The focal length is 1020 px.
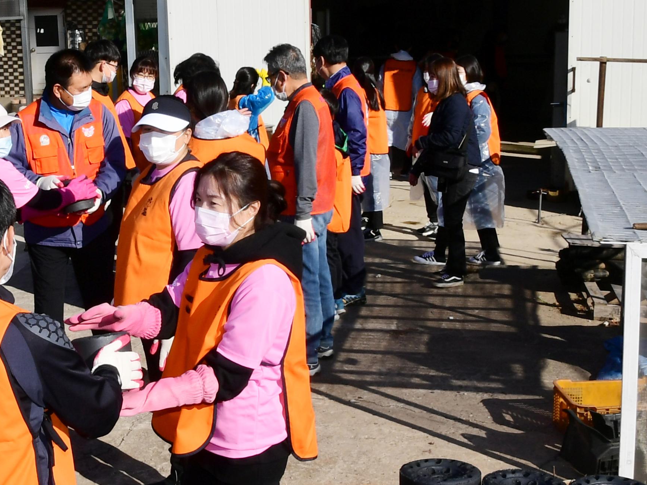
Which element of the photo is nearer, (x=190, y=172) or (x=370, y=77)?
(x=190, y=172)

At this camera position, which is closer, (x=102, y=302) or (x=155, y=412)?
(x=155, y=412)

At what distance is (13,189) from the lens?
4721 millimetres

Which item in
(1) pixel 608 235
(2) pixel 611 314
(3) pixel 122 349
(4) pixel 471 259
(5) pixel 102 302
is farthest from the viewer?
(4) pixel 471 259

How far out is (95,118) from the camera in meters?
5.49

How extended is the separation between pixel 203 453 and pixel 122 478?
6.32 ft

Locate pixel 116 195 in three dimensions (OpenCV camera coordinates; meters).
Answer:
(-1.21, -0.27, 5.88)

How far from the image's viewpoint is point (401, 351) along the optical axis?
6.56 metres

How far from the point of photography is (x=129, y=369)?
8.65 feet

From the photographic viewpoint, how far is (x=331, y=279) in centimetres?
681

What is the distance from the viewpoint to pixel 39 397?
2.37m

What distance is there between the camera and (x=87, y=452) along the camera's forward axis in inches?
201

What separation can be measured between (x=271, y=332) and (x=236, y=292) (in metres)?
0.15

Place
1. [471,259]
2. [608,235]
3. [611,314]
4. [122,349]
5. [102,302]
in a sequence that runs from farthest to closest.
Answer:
1. [471,259]
2. [611,314]
3. [102,302]
4. [608,235]
5. [122,349]

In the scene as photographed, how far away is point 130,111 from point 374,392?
9.03 ft

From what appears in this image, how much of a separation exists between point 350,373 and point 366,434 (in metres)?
0.93

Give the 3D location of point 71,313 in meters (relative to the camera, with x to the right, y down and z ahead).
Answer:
(-1.82, 0.52, 7.21)

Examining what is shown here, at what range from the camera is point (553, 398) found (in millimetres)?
5624

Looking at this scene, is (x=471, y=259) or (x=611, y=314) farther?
(x=471, y=259)

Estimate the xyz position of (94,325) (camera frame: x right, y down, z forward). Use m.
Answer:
(-0.74, 0.27, 3.22)

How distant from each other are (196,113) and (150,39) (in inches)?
568

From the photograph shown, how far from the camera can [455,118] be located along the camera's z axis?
25.3ft

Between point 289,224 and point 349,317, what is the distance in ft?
13.7
